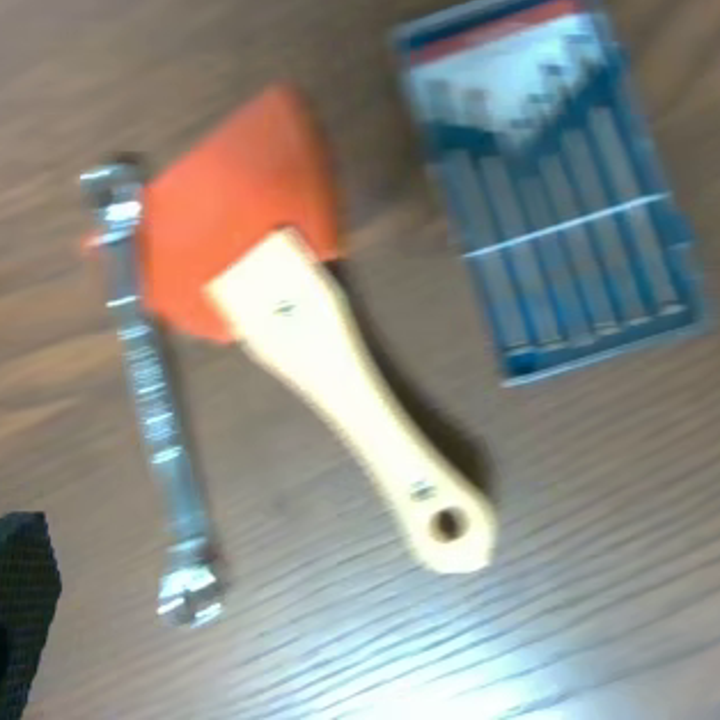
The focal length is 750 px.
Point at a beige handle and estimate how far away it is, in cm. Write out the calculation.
Location: (280, 299)
Edges: (245, 256), (478, 566)
Apparent span = √((478 − 245)² + (566 − 256)²) = 388 px
Physical span ≈ 12.8 cm
Depth = focal length × physical span ÷ apparent span = 750 × 12.8 ÷ 388 = 24.7 cm
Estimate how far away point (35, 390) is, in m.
0.28
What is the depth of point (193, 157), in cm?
27.6
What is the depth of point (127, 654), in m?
0.26
